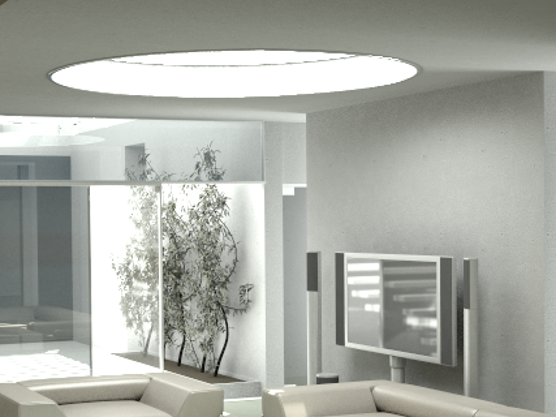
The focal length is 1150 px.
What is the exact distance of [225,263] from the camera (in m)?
12.1

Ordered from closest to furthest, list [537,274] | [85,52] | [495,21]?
[495,21]
[85,52]
[537,274]

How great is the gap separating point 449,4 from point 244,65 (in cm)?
379

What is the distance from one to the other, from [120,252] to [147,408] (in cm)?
272

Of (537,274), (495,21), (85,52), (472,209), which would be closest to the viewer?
(495,21)

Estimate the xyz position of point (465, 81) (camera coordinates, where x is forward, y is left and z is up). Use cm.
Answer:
(830, -131, 89)

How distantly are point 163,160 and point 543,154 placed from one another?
13.5 feet

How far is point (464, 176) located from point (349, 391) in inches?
70.4

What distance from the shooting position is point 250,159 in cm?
1122

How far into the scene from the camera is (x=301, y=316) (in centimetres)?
1168

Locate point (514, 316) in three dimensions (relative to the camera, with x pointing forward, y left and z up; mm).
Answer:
(8026, -1608, -736)

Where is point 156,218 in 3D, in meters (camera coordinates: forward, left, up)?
(10.71, 1.13, -0.09)

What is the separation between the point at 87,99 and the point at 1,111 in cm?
119

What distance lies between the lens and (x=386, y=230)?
30.9ft

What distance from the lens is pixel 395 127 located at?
30.5ft

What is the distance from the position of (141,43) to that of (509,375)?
361 centimetres

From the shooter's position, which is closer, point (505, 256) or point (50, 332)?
point (505, 256)

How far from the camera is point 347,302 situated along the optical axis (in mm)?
9507

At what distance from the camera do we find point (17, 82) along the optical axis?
7.82 meters

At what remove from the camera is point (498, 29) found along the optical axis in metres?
6.03

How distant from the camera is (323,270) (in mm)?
10290

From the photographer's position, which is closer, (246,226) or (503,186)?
(503,186)

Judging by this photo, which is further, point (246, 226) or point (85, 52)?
point (246, 226)
